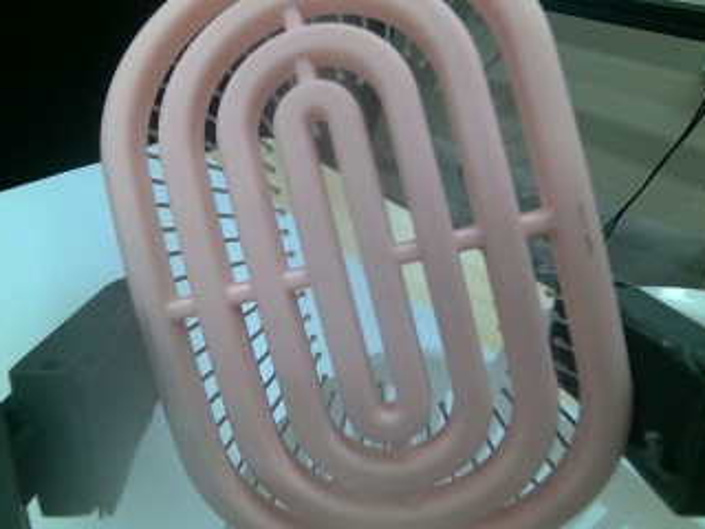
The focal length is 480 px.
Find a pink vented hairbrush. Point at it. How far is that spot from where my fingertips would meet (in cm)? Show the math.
Where the fingertips would meet: pixel (356, 291), depth ≈ 11.2 cm
Pink vented hairbrush: pixel (338, 435), depth ≈ 7.5 cm
Ahead = object depth - fingertip depth = 7.5 - 11.2 = -3.7 cm
Right of the fingertips ≈ -0.6 cm
Down from the fingertips ≈ 2.0 cm
Total distance = √(ahead² + right² + down²) = √((-3.7)² + (-0.6)² + 2.0²) = 4.2 cm
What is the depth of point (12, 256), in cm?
30.0
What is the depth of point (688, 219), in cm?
112.1
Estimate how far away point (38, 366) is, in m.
0.06
